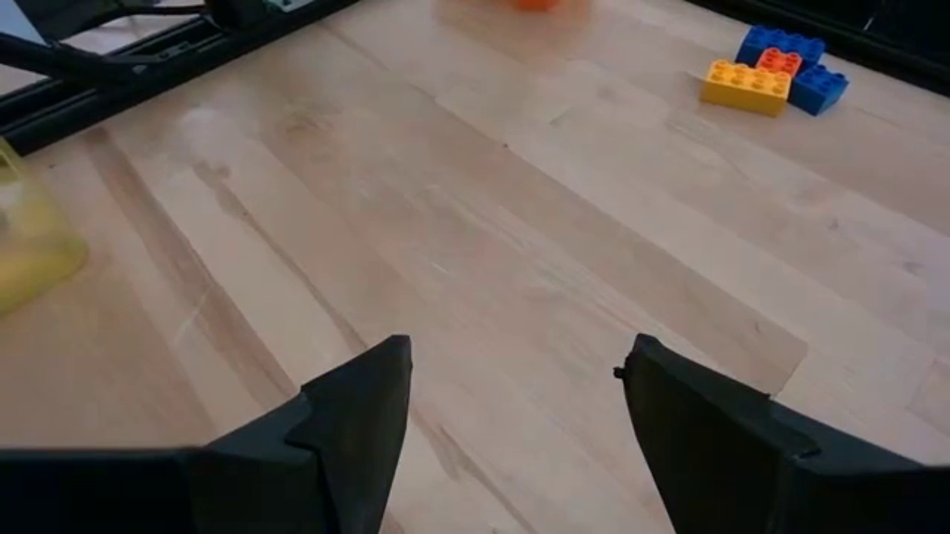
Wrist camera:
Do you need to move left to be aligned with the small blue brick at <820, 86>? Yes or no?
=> no
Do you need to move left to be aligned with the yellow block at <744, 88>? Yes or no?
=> no
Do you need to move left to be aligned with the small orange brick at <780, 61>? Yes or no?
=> no
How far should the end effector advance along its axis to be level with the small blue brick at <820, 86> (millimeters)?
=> 319 millimeters
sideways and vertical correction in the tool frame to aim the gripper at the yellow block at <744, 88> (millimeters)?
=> 209 millimeters right, 58 millimeters up
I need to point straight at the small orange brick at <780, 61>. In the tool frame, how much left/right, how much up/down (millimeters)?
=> 249 millimeters right, 79 millimeters up
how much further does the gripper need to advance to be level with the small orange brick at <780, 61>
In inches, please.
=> 13.8 inches
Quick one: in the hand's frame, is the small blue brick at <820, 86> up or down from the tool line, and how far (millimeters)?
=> 59 millimeters up
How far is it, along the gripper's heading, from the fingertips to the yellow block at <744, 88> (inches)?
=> 12.8 inches
